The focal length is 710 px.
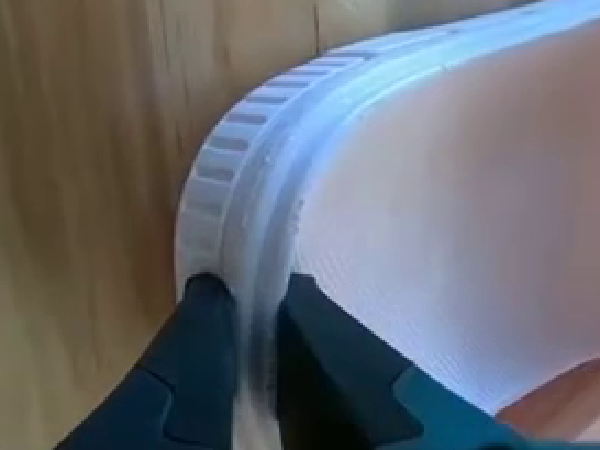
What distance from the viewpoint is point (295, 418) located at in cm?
8.1

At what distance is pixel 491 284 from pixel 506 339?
1.7 centimetres

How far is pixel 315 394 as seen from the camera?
0.074 metres

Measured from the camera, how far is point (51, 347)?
117mm

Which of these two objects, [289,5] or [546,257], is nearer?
[289,5]

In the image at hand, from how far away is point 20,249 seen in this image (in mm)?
108

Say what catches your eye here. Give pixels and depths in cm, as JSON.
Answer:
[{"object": "pale pink slide", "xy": [508, 209], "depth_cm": 18.1}]

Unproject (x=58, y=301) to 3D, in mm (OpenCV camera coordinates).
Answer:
(-41, 13, 116)

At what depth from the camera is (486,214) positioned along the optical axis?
0.580 feet

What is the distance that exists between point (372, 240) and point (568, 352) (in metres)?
0.083

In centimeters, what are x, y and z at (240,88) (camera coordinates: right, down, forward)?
(-1.1, -2.5, 13.1)

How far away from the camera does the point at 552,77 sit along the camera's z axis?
0.582ft

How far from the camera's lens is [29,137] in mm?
104

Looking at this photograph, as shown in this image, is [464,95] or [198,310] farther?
[464,95]

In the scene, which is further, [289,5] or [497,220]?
[497,220]

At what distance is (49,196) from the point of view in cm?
10.9

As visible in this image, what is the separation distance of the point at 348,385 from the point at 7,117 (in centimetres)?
6.4

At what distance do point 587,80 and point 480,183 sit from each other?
0.041 metres
